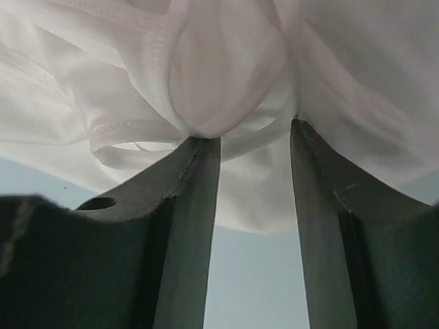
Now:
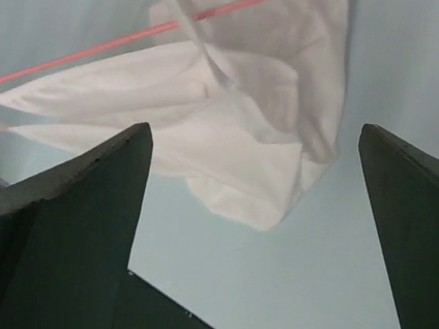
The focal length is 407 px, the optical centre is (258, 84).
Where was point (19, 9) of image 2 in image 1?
out of view
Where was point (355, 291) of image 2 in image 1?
out of view
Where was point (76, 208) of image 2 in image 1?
on the gripper
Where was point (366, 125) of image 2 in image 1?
on the gripper
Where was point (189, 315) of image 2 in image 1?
out of view
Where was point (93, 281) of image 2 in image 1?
on the gripper
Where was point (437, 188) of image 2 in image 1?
on the gripper
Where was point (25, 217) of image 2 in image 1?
on the gripper
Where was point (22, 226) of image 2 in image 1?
on the gripper
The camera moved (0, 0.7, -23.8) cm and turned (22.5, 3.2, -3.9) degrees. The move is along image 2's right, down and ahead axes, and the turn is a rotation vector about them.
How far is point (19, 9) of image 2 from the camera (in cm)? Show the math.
In image 1: out of view, so can't triangulate
Estimated depth ~ 53.3 cm
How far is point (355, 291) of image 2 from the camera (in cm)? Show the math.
In image 1: out of view, so can't triangulate
Estimated depth ~ 33.9 cm
